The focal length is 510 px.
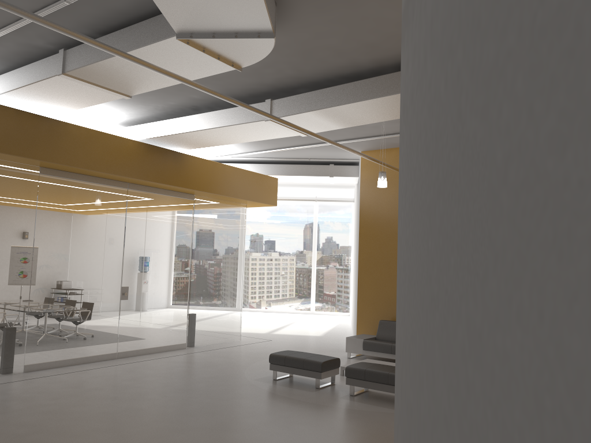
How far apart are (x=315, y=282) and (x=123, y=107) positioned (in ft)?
39.6

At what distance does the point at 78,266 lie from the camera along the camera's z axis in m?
8.85

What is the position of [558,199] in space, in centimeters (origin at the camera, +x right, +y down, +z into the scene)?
(47, -4, 92)

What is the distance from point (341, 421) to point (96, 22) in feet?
17.8

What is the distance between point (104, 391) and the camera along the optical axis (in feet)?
23.1

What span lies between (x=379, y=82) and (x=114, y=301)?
6.16 metres

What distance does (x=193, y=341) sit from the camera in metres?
11.0

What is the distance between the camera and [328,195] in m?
19.1

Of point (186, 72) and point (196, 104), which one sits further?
point (196, 104)

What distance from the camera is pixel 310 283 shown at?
19644 mm

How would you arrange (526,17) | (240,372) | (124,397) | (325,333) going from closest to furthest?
(526,17) → (124,397) → (240,372) → (325,333)

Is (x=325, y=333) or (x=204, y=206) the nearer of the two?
(x=204, y=206)

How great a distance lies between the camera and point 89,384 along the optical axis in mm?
7445

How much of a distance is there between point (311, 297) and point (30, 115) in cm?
1347

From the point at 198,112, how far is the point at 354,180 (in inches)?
215

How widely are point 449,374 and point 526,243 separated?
0.86 m

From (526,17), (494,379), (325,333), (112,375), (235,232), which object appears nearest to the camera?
(526,17)

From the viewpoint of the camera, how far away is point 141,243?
994cm

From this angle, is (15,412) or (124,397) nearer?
(15,412)

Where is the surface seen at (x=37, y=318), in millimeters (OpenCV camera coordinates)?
(-4160, 1567, 8245)

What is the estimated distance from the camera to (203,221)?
1131 cm

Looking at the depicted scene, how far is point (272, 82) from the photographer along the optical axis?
297 inches

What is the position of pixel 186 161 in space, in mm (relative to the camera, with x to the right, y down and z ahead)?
(-2185, -1211, 10279)
